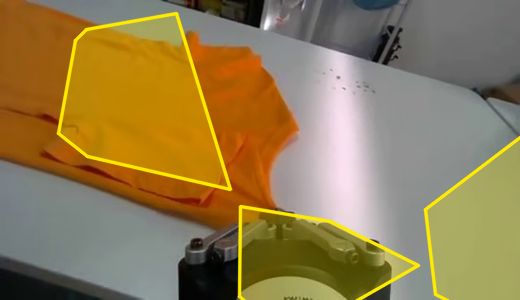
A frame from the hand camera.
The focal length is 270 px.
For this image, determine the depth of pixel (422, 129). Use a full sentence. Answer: Pixel (422, 129) lies at roughly 430 mm from the camera.
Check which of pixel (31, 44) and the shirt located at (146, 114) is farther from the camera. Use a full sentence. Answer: Given pixel (31, 44) and the shirt located at (146, 114), the farther one from the lens is pixel (31, 44).
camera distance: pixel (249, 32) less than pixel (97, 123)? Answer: nope
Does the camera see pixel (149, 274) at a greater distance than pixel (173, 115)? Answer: nope
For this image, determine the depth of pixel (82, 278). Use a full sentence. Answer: The z-distance from the camera to pixel (82, 278) is 175 mm.
